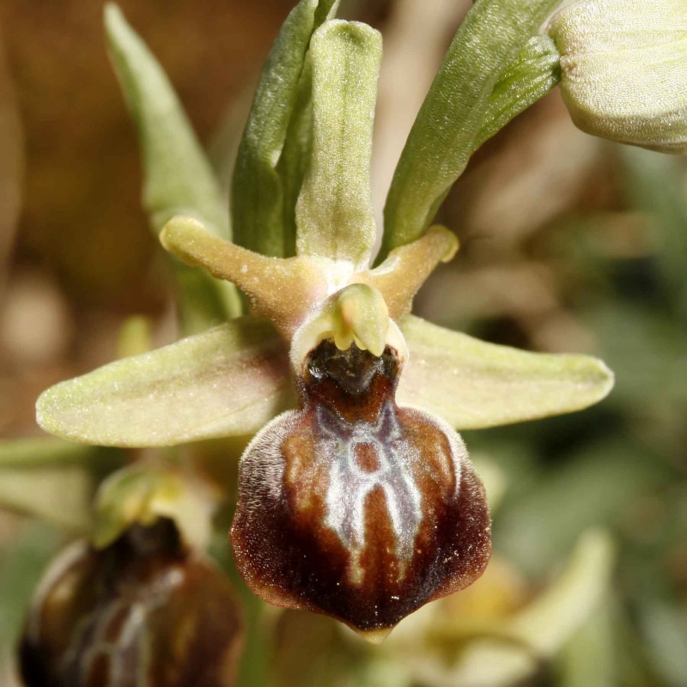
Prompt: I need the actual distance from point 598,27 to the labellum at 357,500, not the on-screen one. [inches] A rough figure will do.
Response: Roughly 1 in.

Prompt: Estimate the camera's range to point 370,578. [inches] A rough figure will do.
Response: Roughly 3 in.

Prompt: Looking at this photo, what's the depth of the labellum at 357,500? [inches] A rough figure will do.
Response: Roughly 3 in.

